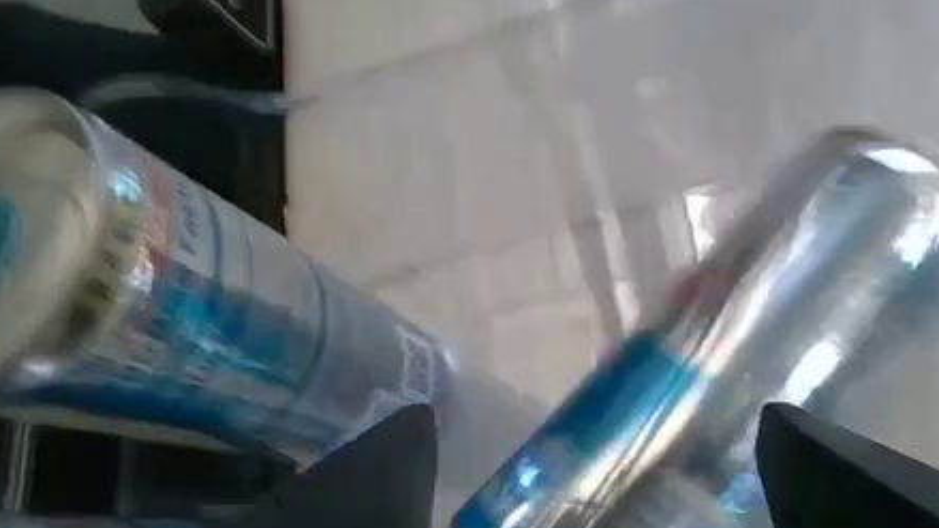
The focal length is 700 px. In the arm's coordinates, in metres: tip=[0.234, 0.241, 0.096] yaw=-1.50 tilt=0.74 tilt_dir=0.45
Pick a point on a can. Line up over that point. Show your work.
Can: at (73, 298)
Spot straight below the gripper: (689, 482)
Offset right in the image ≈ -0.074 m
Offset up in the image ≈ 0.017 m
Image right, in the arm's axes = (cos(yaw), sin(yaw)) = (cos(-1.50), sin(-1.50)) = (0.071, -0.997)
Image up, in the arm's axes = (-sin(yaw), cos(yaw)) = (0.997, 0.071)
Move = offset right × image right + offset up × image up = -0.074 × (0.071, -0.997) + 0.017 × (0.997, 0.071) = (0.012, 0.075) m
Target = tip + move = (0.234, 0.241) + (0.012, 0.075) = (0.246, 0.316) m
Distance to move = √(0.012² + 0.075²) = 0.076 m
Lined up to begin with (within 0.02 m)? 0.076 ≥ 0.02, so no
